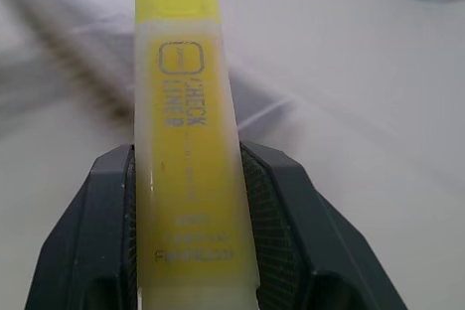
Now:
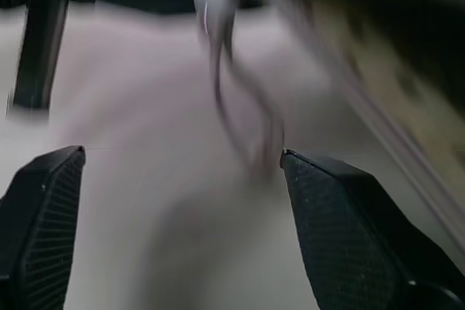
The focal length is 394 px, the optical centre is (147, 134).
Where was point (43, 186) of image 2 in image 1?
on the gripper
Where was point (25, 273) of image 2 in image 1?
on the gripper
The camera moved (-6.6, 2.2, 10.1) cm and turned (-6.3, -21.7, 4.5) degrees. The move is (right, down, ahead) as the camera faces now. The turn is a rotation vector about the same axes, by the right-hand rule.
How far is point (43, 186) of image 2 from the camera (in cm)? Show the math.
Same point in image 1: it moves with the camera, so can't triangulate
Depth ≈ 7.1 cm
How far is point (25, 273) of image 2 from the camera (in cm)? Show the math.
Same point in image 1: it moves with the camera, so can't triangulate
Depth ≈ 5.9 cm
